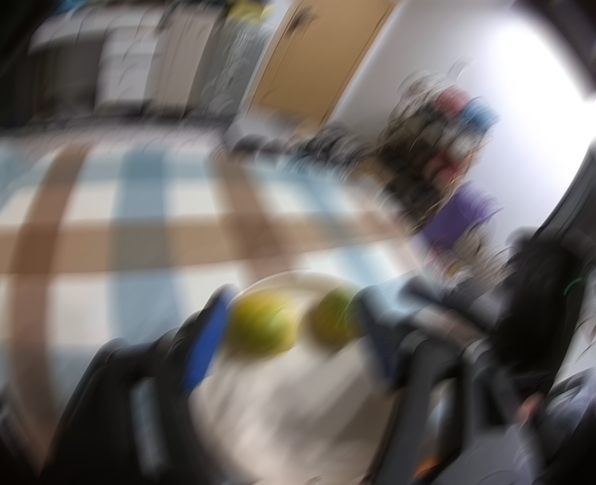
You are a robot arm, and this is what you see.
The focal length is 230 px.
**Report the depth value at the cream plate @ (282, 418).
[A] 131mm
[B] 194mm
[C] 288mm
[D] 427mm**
A

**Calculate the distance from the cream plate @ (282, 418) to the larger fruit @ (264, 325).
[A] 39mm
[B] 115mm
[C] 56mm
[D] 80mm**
D

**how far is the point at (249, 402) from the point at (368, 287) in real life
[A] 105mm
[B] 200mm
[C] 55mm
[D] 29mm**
B

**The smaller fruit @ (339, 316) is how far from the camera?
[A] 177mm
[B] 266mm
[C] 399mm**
A

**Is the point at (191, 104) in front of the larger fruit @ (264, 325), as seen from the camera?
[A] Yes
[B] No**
B

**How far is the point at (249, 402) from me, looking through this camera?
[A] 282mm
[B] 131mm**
B

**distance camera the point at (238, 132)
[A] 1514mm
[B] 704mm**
A

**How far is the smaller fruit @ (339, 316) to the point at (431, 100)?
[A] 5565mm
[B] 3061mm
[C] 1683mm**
C

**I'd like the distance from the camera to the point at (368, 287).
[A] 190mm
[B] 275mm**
B

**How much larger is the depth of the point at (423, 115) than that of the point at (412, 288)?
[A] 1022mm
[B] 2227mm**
A

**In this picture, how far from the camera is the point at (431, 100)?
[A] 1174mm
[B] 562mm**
A

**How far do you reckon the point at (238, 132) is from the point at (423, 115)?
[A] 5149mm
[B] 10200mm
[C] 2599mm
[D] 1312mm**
D

